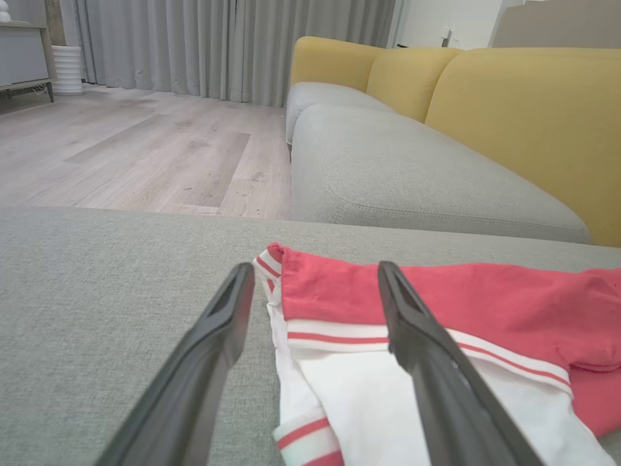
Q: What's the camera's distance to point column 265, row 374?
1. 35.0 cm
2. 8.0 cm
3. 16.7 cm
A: 3. 16.7 cm
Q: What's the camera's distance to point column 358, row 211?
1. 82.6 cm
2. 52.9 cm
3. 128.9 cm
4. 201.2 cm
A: 2. 52.9 cm
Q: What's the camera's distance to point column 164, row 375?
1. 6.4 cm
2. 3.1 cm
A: 1. 6.4 cm
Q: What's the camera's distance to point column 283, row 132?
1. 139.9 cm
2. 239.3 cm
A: 2. 239.3 cm
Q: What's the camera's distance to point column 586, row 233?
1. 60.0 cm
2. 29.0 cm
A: 1. 60.0 cm
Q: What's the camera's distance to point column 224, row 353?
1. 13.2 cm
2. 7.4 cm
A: 2. 7.4 cm
